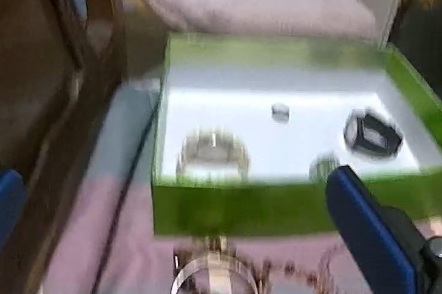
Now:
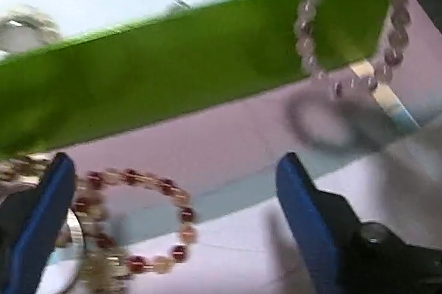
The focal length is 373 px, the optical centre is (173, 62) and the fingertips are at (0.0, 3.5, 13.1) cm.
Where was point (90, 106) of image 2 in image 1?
[261, 218]
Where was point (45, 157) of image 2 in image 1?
[227, 244]
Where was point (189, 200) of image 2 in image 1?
[324, 289]
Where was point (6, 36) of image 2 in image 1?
[205, 150]
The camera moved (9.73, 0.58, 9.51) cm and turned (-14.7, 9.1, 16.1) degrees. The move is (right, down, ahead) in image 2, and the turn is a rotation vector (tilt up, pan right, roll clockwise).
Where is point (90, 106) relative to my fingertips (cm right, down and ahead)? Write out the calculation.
Same point in image 1: (261, 218)
Lens distortion: too large to triangulate
Depth ~ 18.3 cm
Right of the camera = (x - centre x) * depth / focal length = (90 - 173) * 18.3 / 373 = -4.1 cm
Down from the camera = (y - centre y) * depth / focal length = (106 - 62) * 18.3 / 373 = 2.2 cm
Offset = (right, down, depth) - fingertips = (-4.1, 2.2, 18.3) - (0.0, 3.5, 13.1) = (-4.1, -1.3, 5.2) cm
Is that point where the fingertips would close? no
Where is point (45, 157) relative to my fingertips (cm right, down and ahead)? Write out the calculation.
Same point in image 1: (227, 244)
Lens distortion: too large to triangulate
Depth ~ 19.7 cm
Right of the camera ~ -7.2 cm
Down from the camera ~ 5.3 cm
Offset = (right, down, depth) - fingertips = (-7.2, 5.3, 19.7) - (0.0, 3.5, 13.1) = (-7.2, 1.8, 6.6) cm
Is that point where the fingertips would close? no
